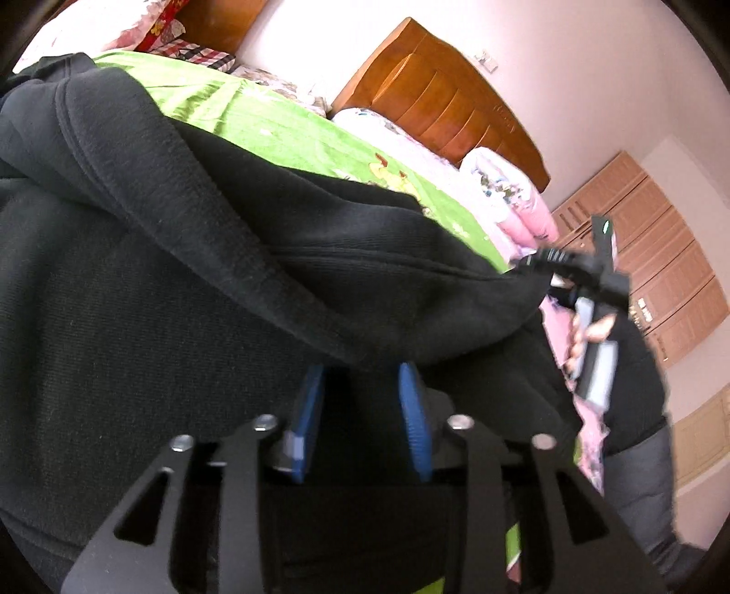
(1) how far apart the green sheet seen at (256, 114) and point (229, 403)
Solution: Approx. 0.321 metres.
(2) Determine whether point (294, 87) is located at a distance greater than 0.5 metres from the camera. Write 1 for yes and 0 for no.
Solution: 1
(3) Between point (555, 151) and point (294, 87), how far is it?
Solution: Approx. 2.131 metres.
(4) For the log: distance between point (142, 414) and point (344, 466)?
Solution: Approx. 0.088 metres.
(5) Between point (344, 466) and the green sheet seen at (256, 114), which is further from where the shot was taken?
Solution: The green sheet seen at (256, 114).
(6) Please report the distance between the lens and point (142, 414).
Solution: Approx. 0.074 metres.
